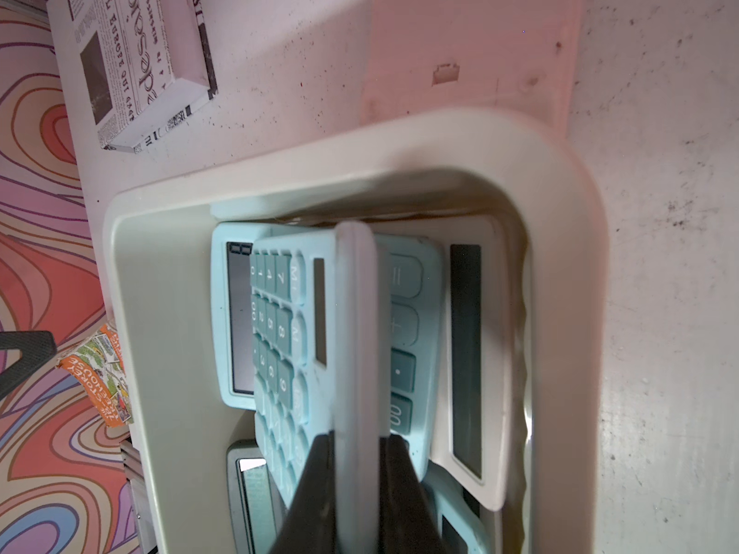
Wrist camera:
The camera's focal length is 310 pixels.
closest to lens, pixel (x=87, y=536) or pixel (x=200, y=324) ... Pixel (x=200, y=324).
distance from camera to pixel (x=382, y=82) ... 20.1 centimeters.
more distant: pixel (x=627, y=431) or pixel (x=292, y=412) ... Pixel (x=627, y=431).
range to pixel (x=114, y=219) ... 16.3 centimeters.
